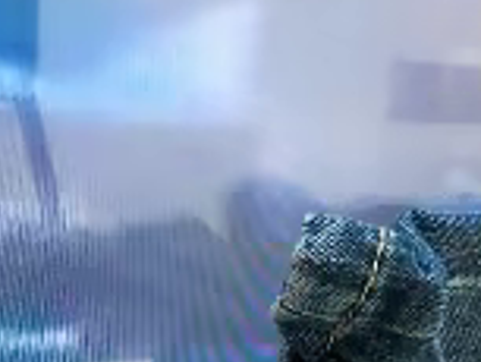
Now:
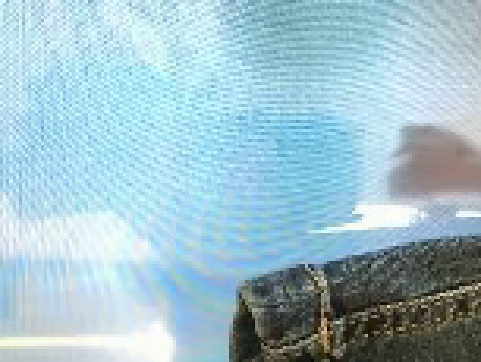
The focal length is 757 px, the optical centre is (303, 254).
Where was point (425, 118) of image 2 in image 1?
out of view
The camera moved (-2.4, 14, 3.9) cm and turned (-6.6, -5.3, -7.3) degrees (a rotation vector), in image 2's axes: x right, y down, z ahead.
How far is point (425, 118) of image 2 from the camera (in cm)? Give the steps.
Match in image 1: out of view, so can't triangulate
Depth by eye: about 15.8 cm
